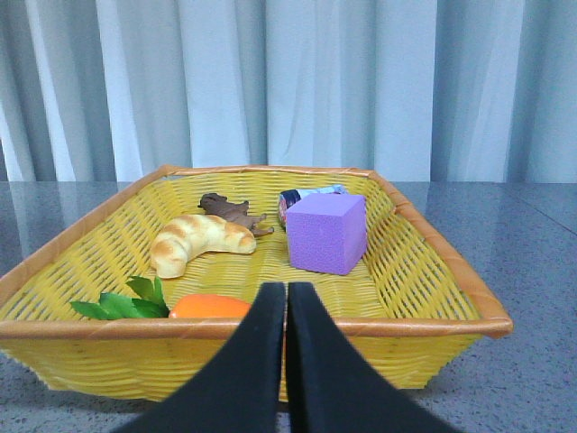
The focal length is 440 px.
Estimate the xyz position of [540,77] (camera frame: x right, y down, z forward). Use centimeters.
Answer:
(40.3, -20.4, 70.8)

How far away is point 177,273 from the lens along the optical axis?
0.403m

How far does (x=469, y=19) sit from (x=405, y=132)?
0.187 meters

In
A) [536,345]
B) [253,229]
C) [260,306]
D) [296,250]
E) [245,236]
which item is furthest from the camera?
[253,229]

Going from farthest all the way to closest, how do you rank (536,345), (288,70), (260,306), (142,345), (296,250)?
1. (288,70)
2. (296,250)
3. (536,345)
4. (142,345)
5. (260,306)

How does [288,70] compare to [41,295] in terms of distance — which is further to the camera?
[288,70]

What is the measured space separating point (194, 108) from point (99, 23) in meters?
0.189

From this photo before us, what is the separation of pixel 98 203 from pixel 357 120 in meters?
0.426

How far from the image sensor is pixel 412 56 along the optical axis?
2.248 ft

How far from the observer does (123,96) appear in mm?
732

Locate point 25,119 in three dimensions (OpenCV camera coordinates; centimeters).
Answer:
(-43.4, -14.5, 74.8)

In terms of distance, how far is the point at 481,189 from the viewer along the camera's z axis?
2.321 ft

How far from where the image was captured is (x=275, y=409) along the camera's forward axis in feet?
0.206

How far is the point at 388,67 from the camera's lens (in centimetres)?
69.3

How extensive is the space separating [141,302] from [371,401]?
271mm

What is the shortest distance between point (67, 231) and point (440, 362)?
0.272 m

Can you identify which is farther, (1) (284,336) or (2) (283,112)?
(2) (283,112)

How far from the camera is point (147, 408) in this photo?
0.268 metres

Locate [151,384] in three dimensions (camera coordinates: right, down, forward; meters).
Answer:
(-0.073, 0.097, 0.244)

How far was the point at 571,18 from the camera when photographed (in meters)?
0.655

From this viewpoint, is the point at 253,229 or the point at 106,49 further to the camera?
the point at 106,49

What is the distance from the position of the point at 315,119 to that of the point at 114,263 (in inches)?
17.11

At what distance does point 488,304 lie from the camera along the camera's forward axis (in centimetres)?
24.0
